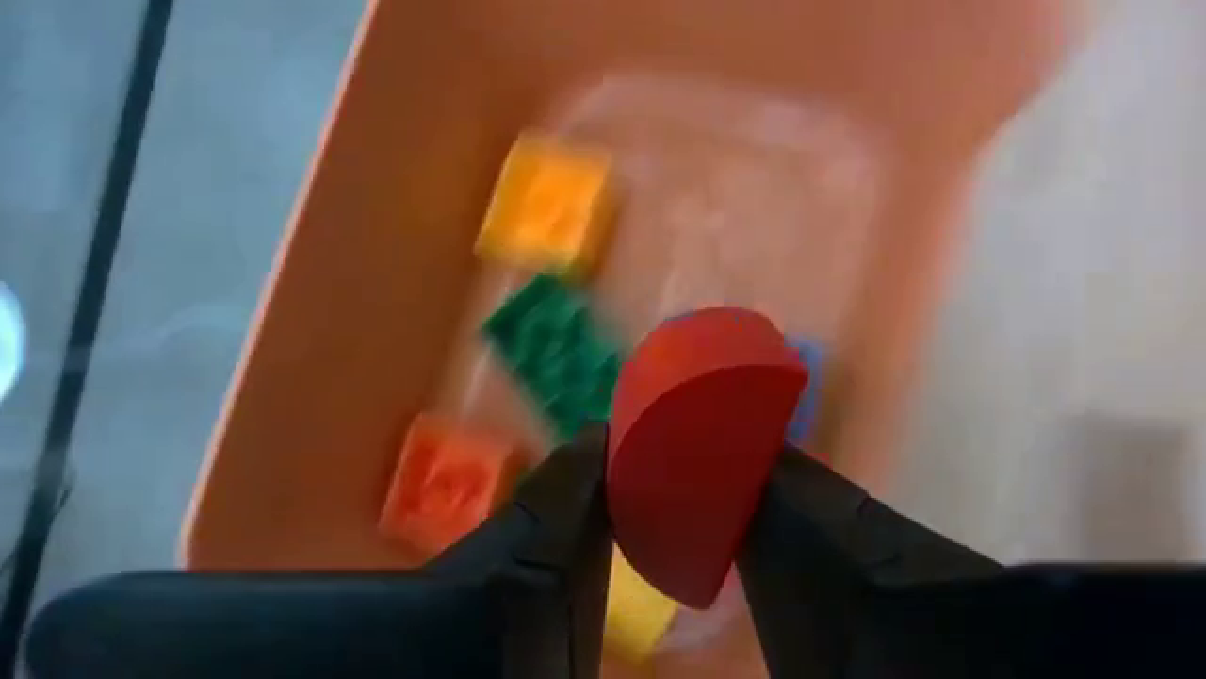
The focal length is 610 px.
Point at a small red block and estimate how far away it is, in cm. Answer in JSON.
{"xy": [713, 376], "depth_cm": 7.1}
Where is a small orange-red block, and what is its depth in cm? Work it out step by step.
Location: (458, 464)
Edge pixels: (428, 554), (470, 433)
Size in pixels = √((470 - 428)² + (554 - 433)²) = 128 px
Real size ≈ 3.8 cm
Depth = focal length × real size / size in pixels = 610 × 3.8 / 128 = 18.1 cm
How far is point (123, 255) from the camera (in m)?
0.261
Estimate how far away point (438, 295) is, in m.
0.194
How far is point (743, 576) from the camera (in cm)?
9.3
